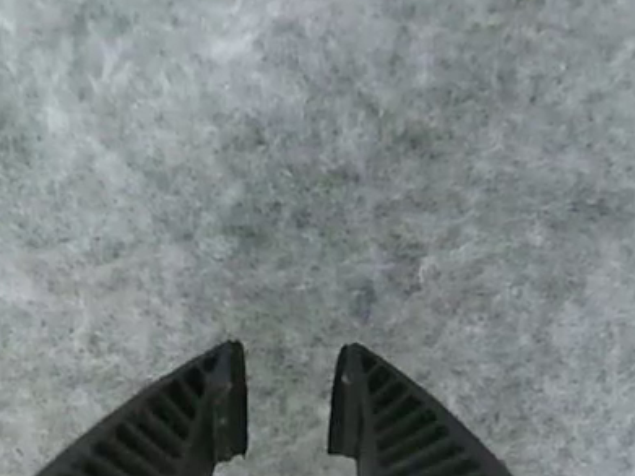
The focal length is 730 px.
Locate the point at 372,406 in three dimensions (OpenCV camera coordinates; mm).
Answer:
(9, 26, 114)

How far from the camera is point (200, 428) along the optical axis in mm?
106

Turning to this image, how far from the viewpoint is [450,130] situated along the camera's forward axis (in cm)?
13.8

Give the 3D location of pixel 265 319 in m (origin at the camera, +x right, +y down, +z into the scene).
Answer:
(-0.010, 0.015, 0.138)

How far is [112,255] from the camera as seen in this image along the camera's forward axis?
135 mm

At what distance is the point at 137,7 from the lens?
13.1 centimetres

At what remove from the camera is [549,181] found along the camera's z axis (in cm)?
14.1

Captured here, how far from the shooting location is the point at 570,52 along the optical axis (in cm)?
13.9

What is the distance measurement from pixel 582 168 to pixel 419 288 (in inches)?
1.51

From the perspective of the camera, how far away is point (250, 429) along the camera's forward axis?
14.0 cm

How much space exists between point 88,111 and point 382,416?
0.245 ft

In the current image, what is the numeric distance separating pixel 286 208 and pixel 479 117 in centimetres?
4.0

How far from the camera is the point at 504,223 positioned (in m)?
0.141

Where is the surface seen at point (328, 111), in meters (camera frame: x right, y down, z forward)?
(0.002, -0.023, 0.136)

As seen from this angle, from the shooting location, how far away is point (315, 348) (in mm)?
140

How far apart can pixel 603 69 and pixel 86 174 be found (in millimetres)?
98

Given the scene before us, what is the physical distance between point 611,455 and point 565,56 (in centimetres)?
7.9
